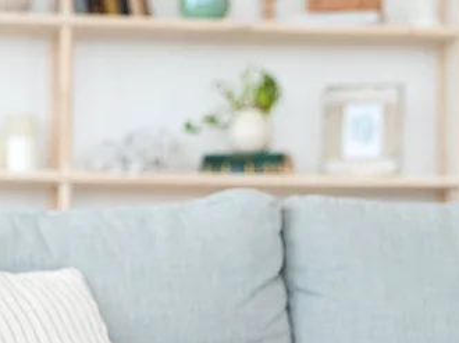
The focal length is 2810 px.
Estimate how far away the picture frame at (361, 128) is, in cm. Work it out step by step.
Opposite edges: (361, 83), (361, 174)
True size ≈ 26.5 cm
Apparent size = 174 − 83 = 91 px
Depth = focal length × true size ÷ apparent size = 2810 × 26.5 ÷ 91 = 818.3 cm
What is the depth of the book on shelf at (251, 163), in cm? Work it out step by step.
Opposite edges: (200, 163), (291, 162)
True size ≈ 25.9 cm
Apparent size = √((291 − 200)² + (163 − 162)²) = 91 px
Depth = focal length × true size ÷ apparent size = 2810 × 25.9 ÷ 91 = 799.8 cm
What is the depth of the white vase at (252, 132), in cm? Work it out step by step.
Opposite edges: (249, 107), (249, 152)
True size ≈ 12.7 cm
Apparent size = 152 − 107 = 45 px
Depth = focal length × true size ÷ apparent size = 2810 × 12.7 ÷ 45 = 793.0 cm
